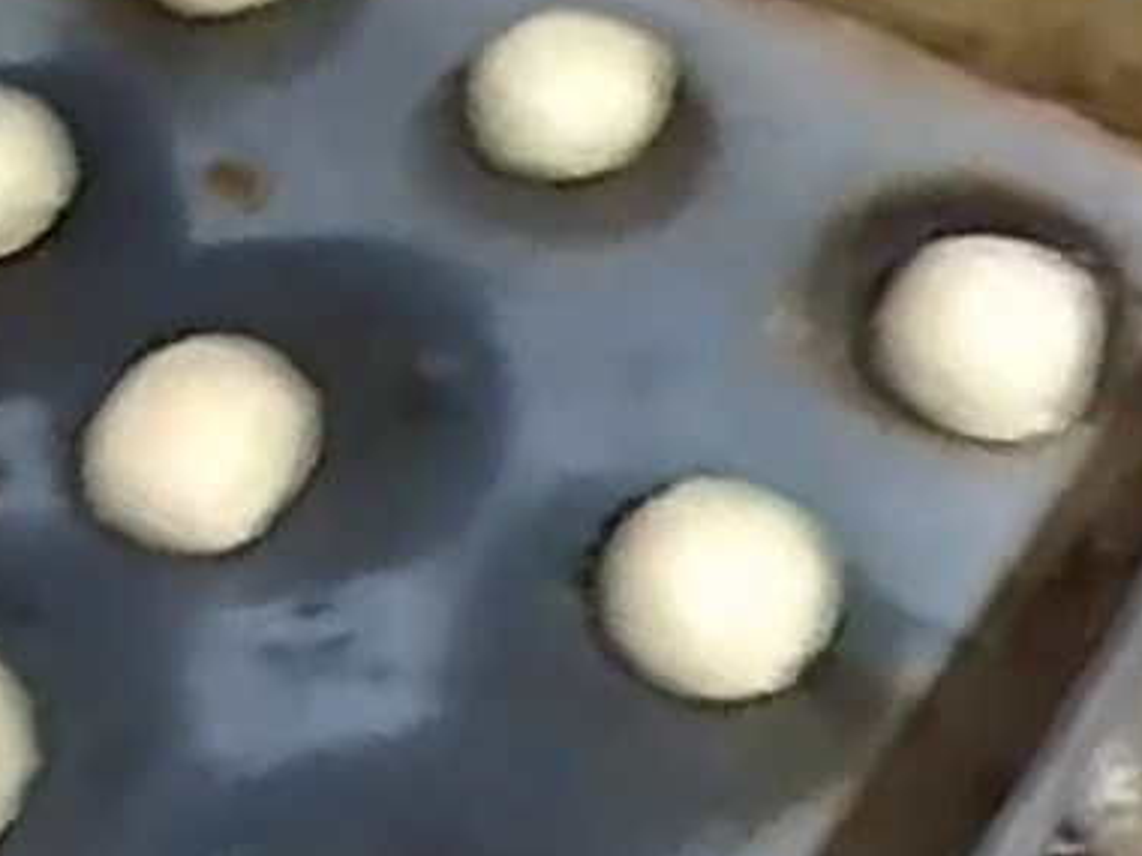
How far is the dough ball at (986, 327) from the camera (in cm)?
55.5
